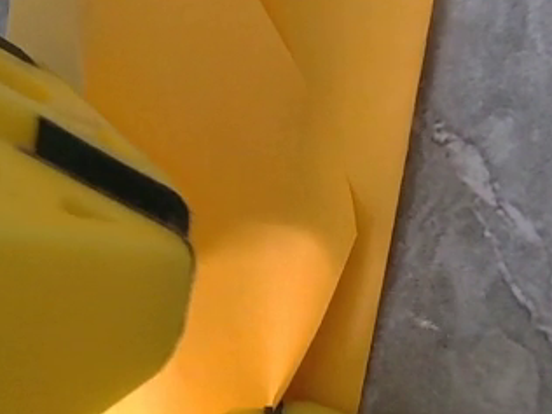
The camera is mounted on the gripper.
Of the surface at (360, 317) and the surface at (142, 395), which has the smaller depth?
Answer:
The surface at (360, 317)
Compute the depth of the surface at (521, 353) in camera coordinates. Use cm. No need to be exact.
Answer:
Approximately 8 centimeters
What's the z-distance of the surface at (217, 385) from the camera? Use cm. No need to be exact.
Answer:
Approximately 10 centimeters
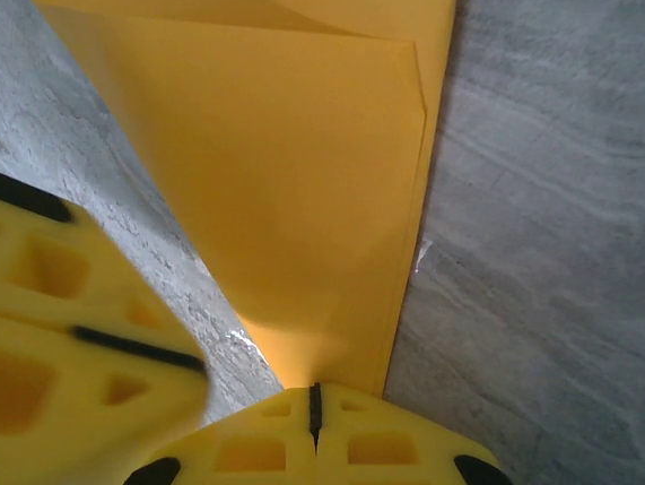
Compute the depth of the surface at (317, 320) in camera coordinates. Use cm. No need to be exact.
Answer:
Approximately 9 centimeters
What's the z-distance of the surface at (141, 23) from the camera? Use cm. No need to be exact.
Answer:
Approximately 9 centimeters
